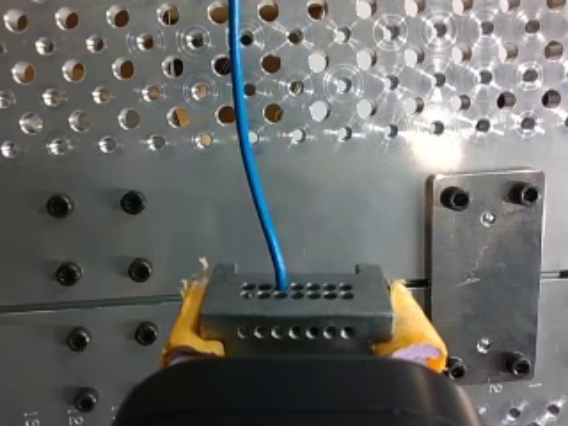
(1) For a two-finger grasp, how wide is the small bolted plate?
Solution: Just about 5.1 cm.
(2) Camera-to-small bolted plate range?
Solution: Maybe 24.4 cm.
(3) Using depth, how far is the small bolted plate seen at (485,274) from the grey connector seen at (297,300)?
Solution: I get 15.5 cm.
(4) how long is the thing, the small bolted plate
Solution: I make the small bolted plate about 10.0 cm.
